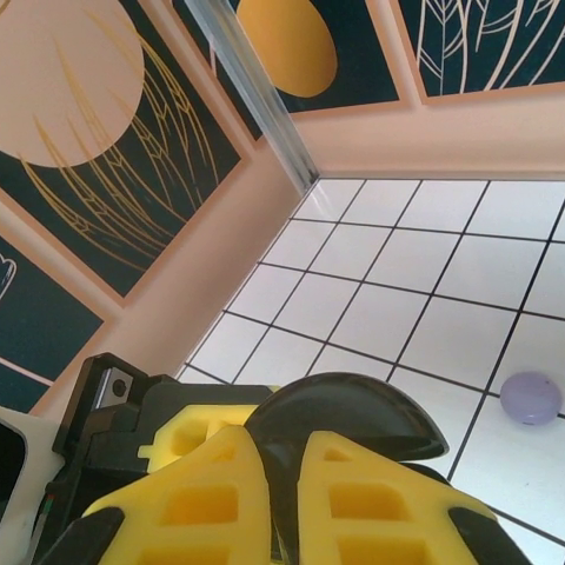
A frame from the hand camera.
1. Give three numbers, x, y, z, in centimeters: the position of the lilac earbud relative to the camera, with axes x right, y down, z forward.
(22.8, 9.8, 40.8)
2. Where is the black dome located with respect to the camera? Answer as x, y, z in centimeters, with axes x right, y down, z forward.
(1.6, 2.8, 9.8)
